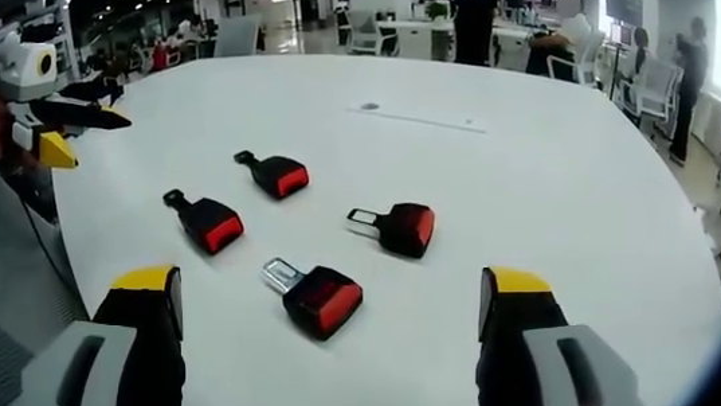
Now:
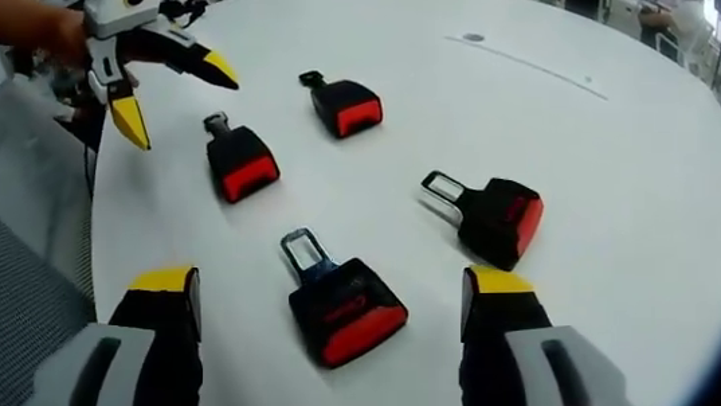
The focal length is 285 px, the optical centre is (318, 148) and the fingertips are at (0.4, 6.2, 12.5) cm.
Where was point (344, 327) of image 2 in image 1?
[327, 302]
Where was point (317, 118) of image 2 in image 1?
[258, 187]
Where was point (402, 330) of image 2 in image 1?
[361, 303]
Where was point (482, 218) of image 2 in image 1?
[392, 228]
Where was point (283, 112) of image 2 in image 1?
[228, 184]
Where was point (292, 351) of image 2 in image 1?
[291, 336]
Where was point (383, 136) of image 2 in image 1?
[312, 193]
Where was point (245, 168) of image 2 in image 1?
[219, 226]
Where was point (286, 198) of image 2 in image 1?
[253, 245]
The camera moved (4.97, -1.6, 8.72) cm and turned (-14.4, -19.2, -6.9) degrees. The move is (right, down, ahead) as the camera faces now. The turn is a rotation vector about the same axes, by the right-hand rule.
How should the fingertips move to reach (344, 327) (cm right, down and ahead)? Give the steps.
Same point in image 1: (327, 302)
Lens distortion: large, but it mostly cancels out here
With the camera's turn undone = (327, 302) rotated by (14.4, 19.2, 6.9) degrees = (407, 230)
Disparity in y = 230 - 327 = -97 px
Pixels from centre = 230 - 148 = 82 px
Depth = (focal length * move down - pixels from centre * move ahead) / disparity = (285 * (-1.6) - 82 * 8.72) / (-97) = (-456 - 715.04) / (-97) = -1171.04 / (-97) = 12.1 cm
Right of the camera: about 1.3 cm
Down from the camera: about 8.9 cm
Offset = (right, down, depth) - fingertips = (1.3, 8.9, 12.1) - (0.4, 6.2, 12.5) = (0.9, 2.7, -0.4) cm
Between the fingers? no
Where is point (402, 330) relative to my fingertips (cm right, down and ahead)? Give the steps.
Same point in image 1: (361, 303)
Lens distortion: too large to triangulate
Depth: about 13.1 cm
Right of the camera: about 4.7 cm
Down from the camera: about 10.1 cm
Offset = (right, down, depth) - fingertips = (4.7, 10.1, 13.1) - (0.4, 6.2, 12.5) = (4.3, 3.9, 0.6) cm
Between the fingers? no
